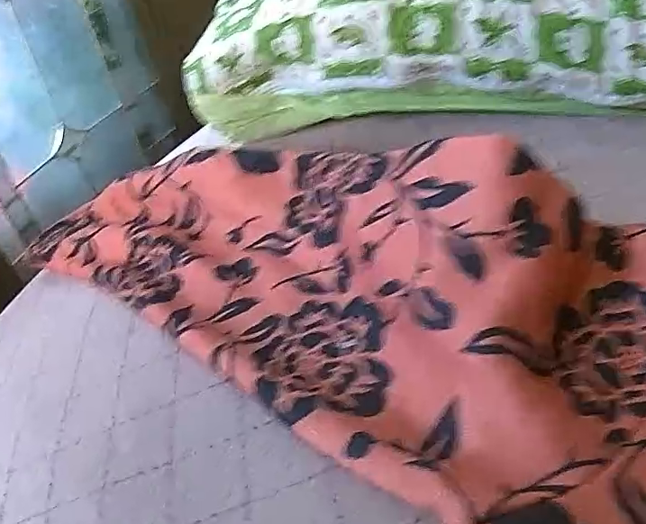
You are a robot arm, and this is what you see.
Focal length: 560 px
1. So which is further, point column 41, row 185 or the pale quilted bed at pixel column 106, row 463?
Point column 41, row 185
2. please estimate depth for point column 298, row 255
29.6 centimetres
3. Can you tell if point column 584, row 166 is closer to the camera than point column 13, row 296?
Yes
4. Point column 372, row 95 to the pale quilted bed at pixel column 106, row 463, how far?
28.3 centimetres
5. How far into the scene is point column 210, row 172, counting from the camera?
33.1 centimetres
